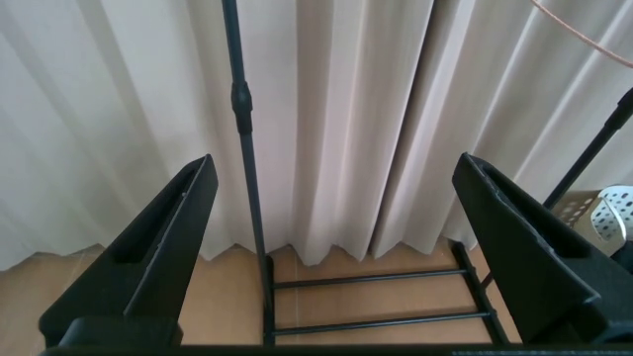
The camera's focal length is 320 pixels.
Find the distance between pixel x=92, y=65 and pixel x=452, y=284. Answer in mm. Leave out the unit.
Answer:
1256
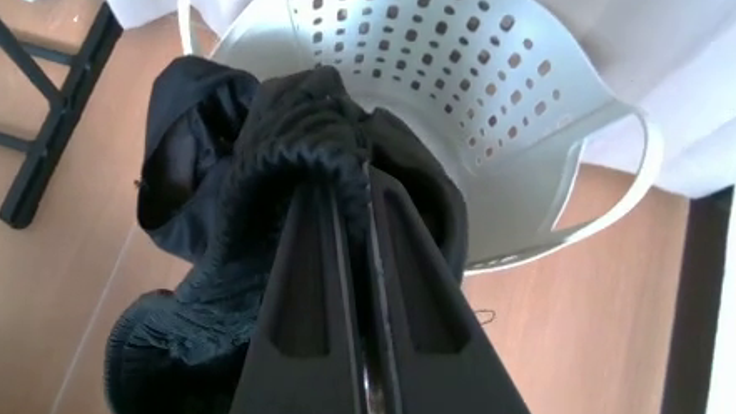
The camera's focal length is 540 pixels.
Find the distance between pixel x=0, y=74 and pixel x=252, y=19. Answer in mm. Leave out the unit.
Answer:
526
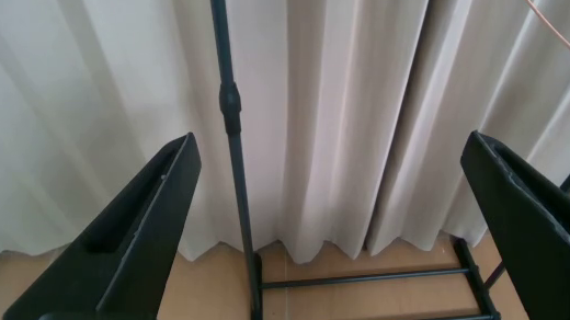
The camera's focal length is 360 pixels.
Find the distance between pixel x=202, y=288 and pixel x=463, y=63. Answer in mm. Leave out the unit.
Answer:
1015
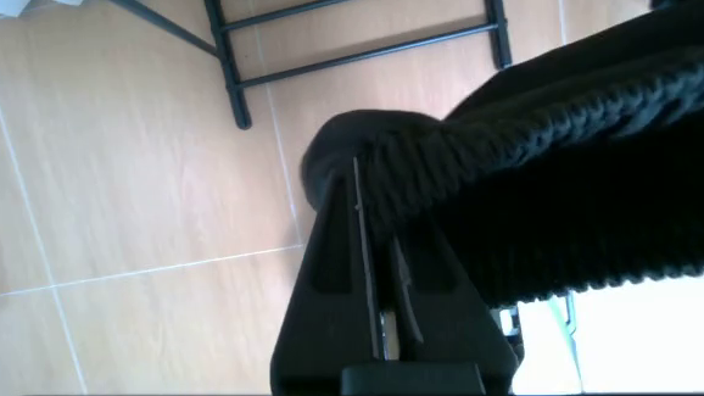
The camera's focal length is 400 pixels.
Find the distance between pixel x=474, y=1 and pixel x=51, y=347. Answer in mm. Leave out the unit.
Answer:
1612
